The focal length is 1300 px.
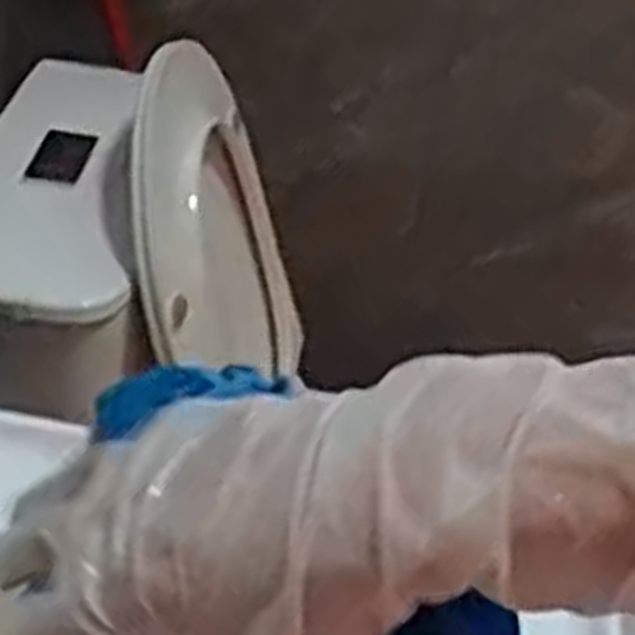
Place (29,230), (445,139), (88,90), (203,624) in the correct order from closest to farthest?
(203,624) → (29,230) → (88,90) → (445,139)

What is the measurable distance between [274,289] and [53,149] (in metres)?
0.318

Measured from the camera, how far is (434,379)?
1.080 feet

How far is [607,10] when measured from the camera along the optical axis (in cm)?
159.4

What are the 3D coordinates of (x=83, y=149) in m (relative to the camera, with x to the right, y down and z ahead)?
(-0.193, -0.139, 1.059)

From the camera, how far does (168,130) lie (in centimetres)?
97.5

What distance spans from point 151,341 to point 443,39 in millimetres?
700

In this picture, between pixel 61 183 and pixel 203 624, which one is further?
pixel 61 183

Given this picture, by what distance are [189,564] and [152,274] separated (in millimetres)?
625

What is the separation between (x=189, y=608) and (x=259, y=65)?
4.382 feet

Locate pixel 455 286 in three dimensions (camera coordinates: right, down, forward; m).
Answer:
(0.186, -0.044, 1.790)

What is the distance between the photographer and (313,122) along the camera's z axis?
5.500ft

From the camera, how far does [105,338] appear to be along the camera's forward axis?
922 mm

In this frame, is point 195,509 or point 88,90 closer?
point 195,509

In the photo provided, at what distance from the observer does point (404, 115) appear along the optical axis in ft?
5.289

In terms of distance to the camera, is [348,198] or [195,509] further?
[348,198]

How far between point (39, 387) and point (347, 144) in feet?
2.781

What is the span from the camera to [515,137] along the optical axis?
1.551m

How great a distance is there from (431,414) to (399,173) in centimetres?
138.0

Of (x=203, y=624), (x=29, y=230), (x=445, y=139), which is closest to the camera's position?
(x=203, y=624)

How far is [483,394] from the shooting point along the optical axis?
12.70 inches

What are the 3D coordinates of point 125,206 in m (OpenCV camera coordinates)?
(-0.141, -0.081, 0.947)

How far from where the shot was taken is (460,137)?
1599mm
